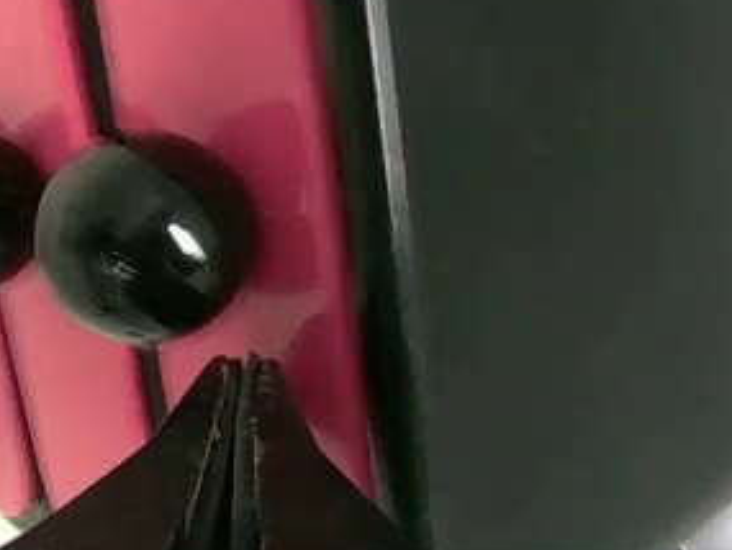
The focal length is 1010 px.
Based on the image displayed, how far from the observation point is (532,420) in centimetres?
16.2

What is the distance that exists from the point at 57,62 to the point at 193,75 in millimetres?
36

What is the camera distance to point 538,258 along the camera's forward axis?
15.7 centimetres

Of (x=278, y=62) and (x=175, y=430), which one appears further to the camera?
(x=278, y=62)

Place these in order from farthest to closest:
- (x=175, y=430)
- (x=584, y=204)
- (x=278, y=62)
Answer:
1. (x=584, y=204)
2. (x=278, y=62)
3. (x=175, y=430)

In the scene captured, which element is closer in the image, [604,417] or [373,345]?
[373,345]

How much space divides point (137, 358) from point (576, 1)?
0.319ft

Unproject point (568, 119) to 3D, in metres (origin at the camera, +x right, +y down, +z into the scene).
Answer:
(0.031, -0.024, 0.159)

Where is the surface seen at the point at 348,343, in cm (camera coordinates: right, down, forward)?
(-0.3, 0.9, 14.0)

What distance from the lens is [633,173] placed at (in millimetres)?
174

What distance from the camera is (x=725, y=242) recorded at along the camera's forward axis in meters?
0.202

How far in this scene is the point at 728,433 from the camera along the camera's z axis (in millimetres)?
213

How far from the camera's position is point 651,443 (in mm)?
190

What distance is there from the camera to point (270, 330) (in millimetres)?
149

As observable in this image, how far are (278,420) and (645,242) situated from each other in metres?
0.090

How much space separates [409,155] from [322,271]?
20mm

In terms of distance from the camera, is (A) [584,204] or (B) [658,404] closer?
(A) [584,204]

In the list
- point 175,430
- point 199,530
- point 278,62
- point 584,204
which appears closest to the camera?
point 199,530

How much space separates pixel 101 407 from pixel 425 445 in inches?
3.12

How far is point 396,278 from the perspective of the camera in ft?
0.448

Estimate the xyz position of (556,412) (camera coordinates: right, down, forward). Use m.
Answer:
(0.031, 0.022, 0.166)

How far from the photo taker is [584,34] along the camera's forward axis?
0.159 m

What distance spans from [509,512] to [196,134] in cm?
7.6
